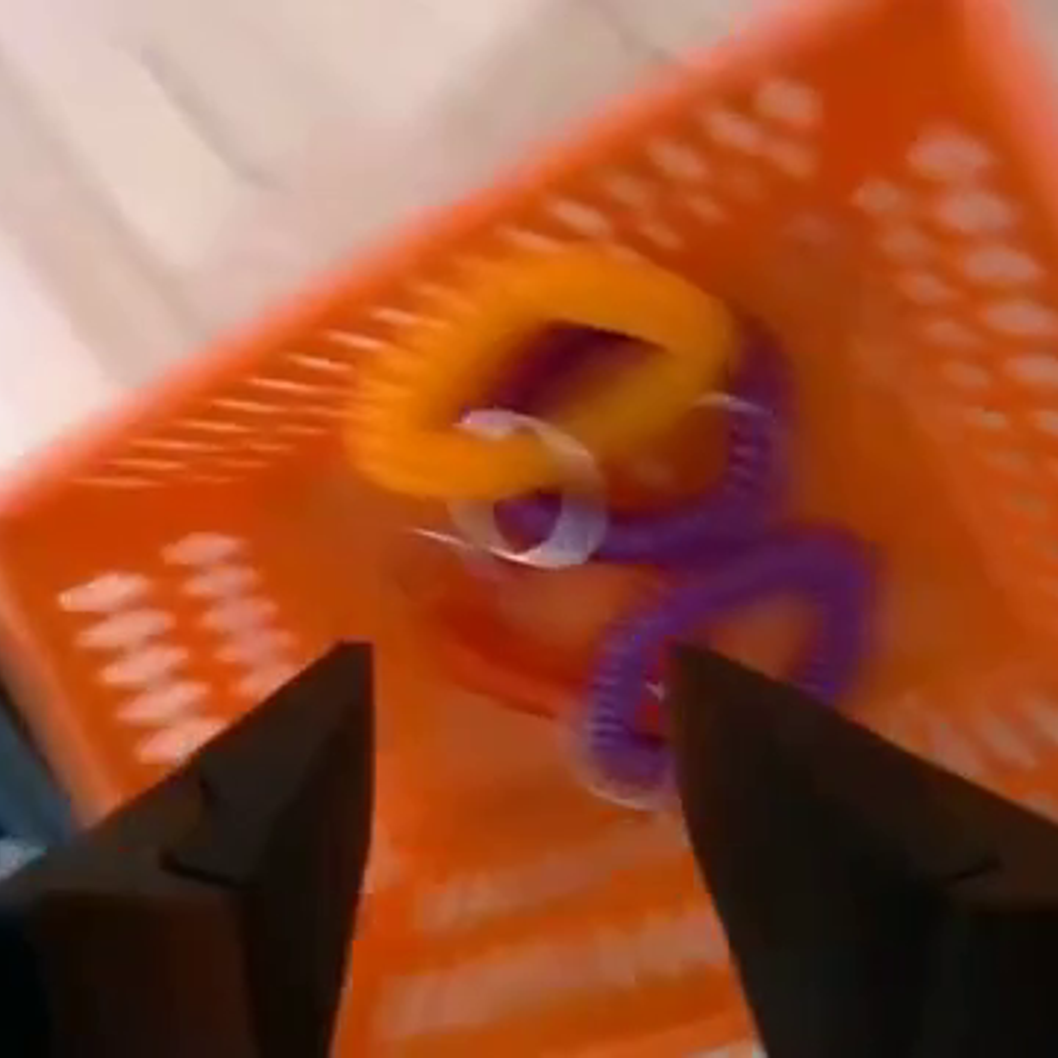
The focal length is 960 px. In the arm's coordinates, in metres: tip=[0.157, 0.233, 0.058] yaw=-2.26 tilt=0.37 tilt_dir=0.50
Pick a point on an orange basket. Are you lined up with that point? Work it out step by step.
Orange basket: at (841, 174)
Going straight down, the gripper lands at: (628, 550)
Gap right in the image ≈ 0.030 m
Gap up in the image ≈ 0.062 m
Image right, in the arm's axes = (cos(yaw), sin(yaw)) = (cos(-2.26), sin(-2.26)) = (-0.636, -0.772)
Image up, in the arm's axes = (-sin(yaw), cos(yaw)) = (0.772, -0.636)
Move = gap right × image right + gap up × image up = 0.030 × (-0.636, -0.772) + 0.062 × (0.772, -0.636) = (0.029, -0.063) m
Goal = tip + move = (0.157, 0.233) + (0.029, -0.063) = (0.186, 0.170) m
Length of the move = √(0.029² + (-0.063)²) = 0.069 m
Lined up (within 0.02 m)? 0.069 ≥ 0.02, so no
